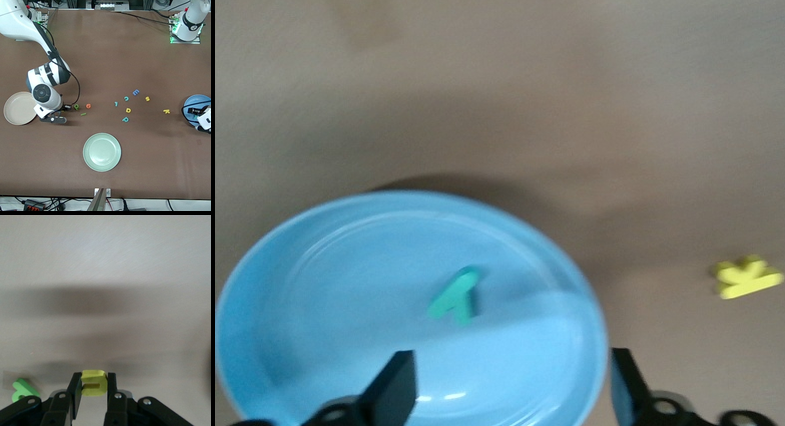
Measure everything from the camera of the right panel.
Lining the jaws up with the blue plate at (336, 271) requires a translation of 0.09 m left and 0.03 m up.
The approach depth from the fingertips to the blue plate at (336, 271) is about 0.04 m.
